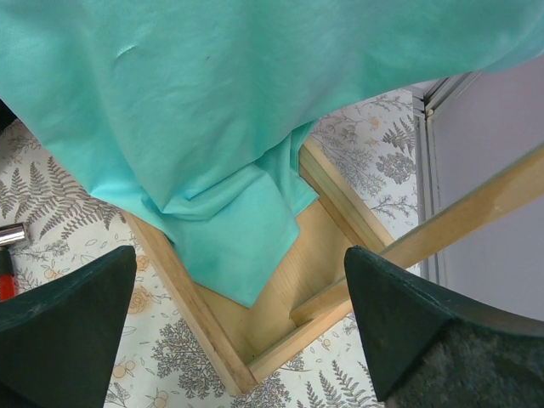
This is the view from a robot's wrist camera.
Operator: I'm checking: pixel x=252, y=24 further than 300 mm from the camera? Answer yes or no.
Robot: no
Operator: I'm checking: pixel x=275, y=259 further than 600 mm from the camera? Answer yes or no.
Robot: no
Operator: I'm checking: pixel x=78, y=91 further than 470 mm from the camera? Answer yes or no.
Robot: no
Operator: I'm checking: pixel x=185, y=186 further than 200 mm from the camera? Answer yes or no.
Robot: yes
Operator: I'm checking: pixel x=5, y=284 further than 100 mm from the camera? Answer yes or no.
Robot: yes
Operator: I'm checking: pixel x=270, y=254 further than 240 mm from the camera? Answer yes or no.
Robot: yes
